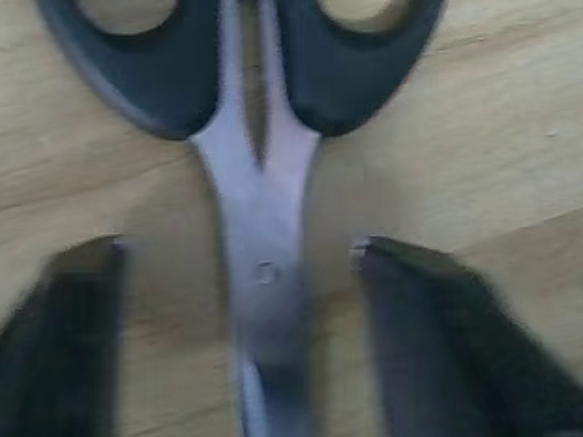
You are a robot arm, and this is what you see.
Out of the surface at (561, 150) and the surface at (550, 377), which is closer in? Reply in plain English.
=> When the surface at (561, 150) and the surface at (550, 377) are compared by distance to the camera, the closer is the surface at (550, 377).
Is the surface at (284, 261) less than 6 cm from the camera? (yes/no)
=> no
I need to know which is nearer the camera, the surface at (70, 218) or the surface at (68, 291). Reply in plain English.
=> Out of the surface at (70, 218) and the surface at (68, 291), closest to the camera is the surface at (68, 291).
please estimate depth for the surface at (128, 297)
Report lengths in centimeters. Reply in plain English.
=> From the lens, the surface at (128, 297) is about 11.7 cm away.
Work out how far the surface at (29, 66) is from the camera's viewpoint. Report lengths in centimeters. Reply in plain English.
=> Along the camera's viewing axis, the surface at (29, 66) is 11.3 cm out.
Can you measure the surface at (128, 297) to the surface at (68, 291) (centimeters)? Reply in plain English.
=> From the surface at (128, 297) to the surface at (68, 291) it is 2.3 cm.
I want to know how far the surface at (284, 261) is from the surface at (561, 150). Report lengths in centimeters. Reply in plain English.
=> The surface at (561, 150) lies at a distance from the surface at (284, 261) of about 5.7 cm.
